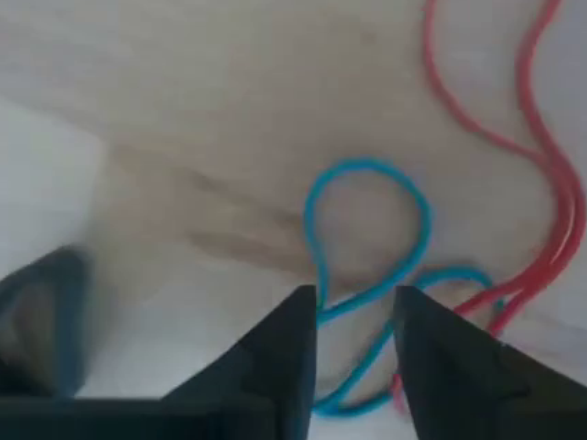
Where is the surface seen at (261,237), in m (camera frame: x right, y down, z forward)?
(-0.008, 0.004, 0.114)

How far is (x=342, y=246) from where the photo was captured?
0.114 metres

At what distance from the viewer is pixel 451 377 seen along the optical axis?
0.230ft

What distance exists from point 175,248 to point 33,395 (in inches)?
1.99

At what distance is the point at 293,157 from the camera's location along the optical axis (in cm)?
10.6

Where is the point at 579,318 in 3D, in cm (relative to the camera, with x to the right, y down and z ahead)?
(8.0, 2.7, 12.0)

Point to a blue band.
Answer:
(366, 233)

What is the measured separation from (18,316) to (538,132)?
132 millimetres

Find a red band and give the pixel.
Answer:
(567, 173)

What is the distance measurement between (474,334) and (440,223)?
44mm

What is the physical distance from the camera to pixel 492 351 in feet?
0.216

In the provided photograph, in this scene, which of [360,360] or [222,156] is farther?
[360,360]

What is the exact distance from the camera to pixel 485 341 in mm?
69

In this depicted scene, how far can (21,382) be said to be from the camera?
0.113m

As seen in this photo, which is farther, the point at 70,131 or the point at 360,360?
the point at 360,360

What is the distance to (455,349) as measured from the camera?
0.068 metres

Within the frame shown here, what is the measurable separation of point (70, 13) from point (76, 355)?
0.279 feet

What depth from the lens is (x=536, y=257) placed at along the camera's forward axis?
0.114 m
